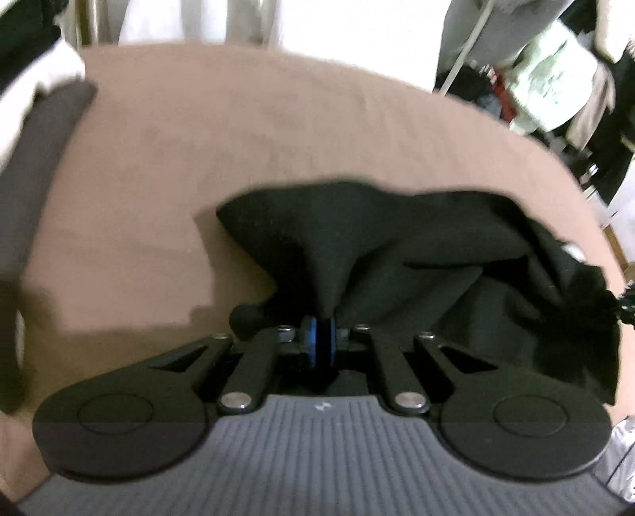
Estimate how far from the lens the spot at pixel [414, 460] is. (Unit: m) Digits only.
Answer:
0.045
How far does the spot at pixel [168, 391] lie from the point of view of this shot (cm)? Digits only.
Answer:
6.2
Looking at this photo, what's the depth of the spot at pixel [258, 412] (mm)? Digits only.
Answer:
60
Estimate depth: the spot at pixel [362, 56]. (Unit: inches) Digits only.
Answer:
23.4
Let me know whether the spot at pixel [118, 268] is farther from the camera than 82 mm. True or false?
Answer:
True.
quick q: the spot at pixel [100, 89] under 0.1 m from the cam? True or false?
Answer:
False.
